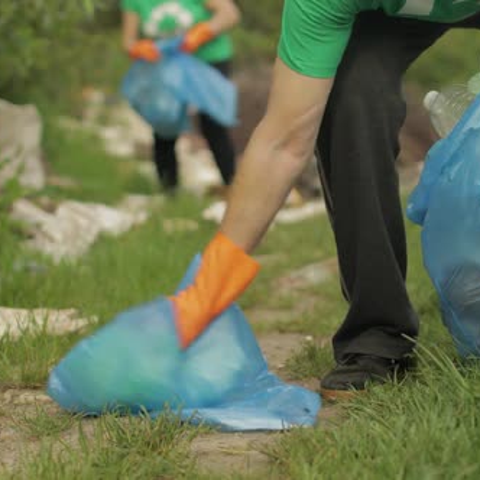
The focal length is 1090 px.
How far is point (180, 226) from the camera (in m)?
4.955
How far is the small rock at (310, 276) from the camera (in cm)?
400.4
